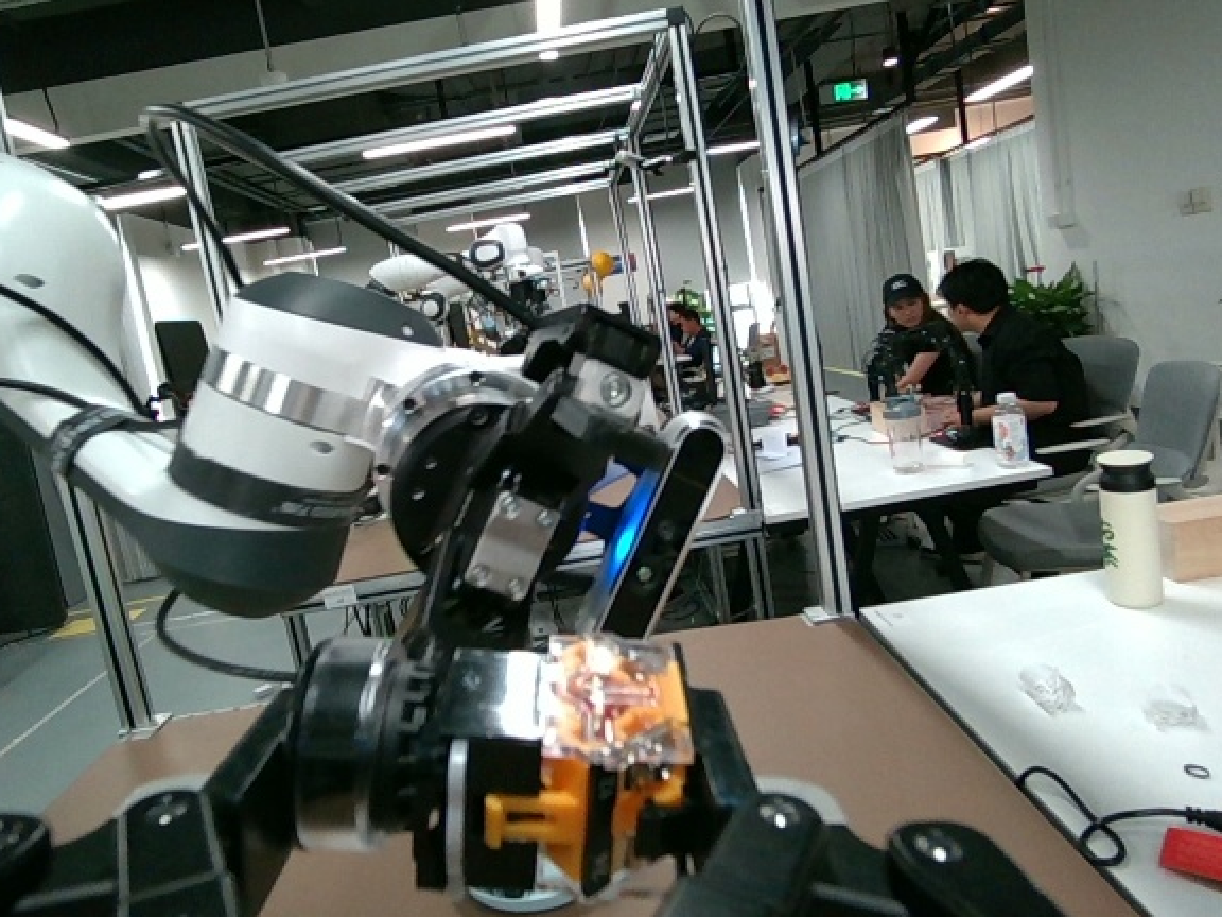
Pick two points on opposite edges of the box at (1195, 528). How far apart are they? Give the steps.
Actual size: about 12.2 cm
Edges: (1195, 499), (1195, 578)
Size in the image = 578 - 499 = 79 px
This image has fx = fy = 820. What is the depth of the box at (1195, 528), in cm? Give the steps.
Distance = focal length * actual size / size in the image = 820 * 12.2 / 79 = 126.6 cm
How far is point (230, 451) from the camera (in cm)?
34.1
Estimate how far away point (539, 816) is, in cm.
13.0
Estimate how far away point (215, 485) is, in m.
0.345
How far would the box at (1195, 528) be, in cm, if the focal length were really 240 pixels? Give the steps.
Distance = focal length * actual size / size in the image = 240 * 12.2 / 79 = 37.1 cm
